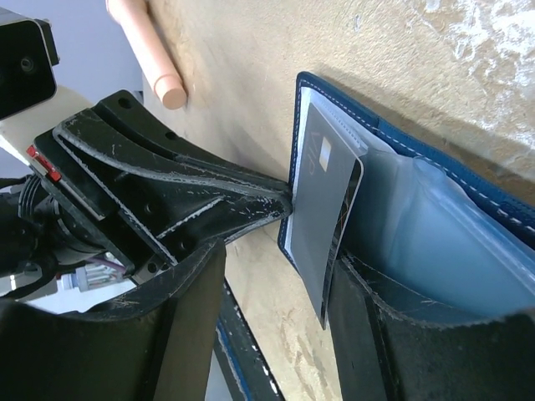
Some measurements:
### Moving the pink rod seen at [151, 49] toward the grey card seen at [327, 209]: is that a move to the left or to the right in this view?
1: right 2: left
1: right

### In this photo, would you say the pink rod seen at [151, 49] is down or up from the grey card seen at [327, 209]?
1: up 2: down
1: up

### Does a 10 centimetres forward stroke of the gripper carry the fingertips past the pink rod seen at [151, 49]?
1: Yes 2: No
2: No

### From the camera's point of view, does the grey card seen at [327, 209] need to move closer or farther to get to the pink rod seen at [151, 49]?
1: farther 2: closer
1: farther

